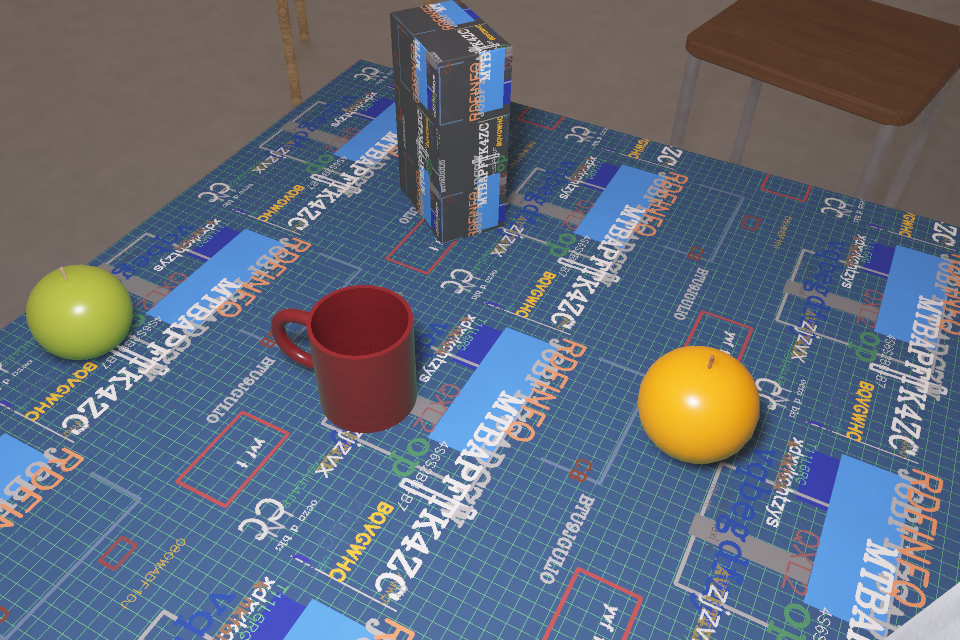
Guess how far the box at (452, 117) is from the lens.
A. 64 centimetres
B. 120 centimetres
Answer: A. 64 centimetres
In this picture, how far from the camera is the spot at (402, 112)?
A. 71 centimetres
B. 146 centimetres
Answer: A. 71 centimetres
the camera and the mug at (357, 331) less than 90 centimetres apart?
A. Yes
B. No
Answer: A. Yes
